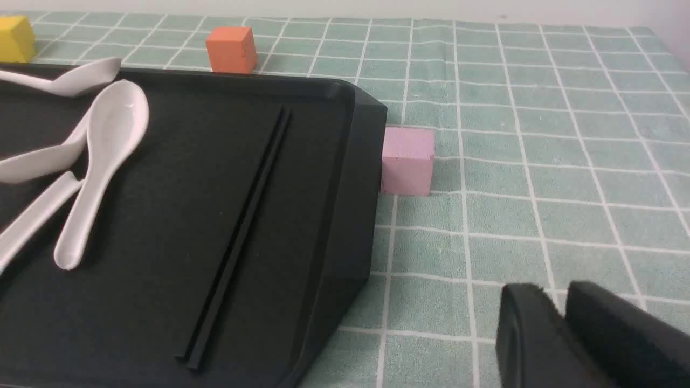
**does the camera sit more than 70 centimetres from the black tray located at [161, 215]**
No

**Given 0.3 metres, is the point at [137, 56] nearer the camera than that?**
No

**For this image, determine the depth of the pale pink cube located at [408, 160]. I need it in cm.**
31.2

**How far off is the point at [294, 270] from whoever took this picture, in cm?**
28.4

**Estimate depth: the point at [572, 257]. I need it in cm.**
29.2

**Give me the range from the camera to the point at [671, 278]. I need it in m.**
0.280

